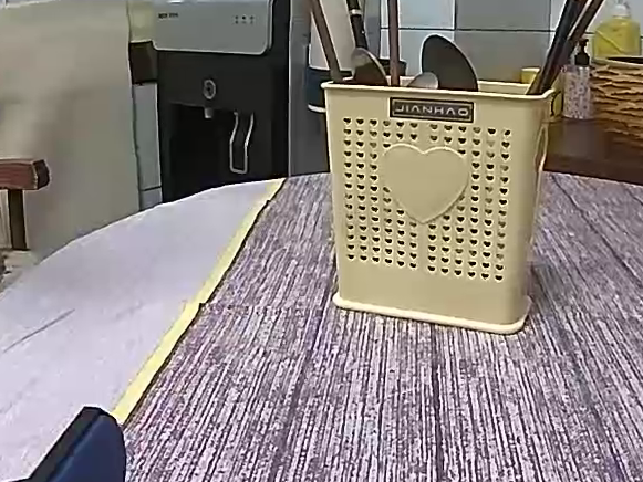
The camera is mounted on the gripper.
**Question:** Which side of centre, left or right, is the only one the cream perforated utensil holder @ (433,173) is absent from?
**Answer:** left

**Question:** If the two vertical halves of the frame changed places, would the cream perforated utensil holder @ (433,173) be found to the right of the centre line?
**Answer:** no

